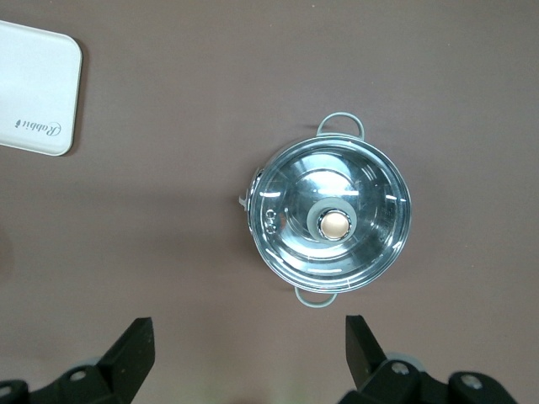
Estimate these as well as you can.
Ignoring sideways offset, the pot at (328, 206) is ahead of the fingertips along the tool axis by 29 centimeters.
I need to move sideways to line up with the pot, and the move is 9 centimeters to the right.
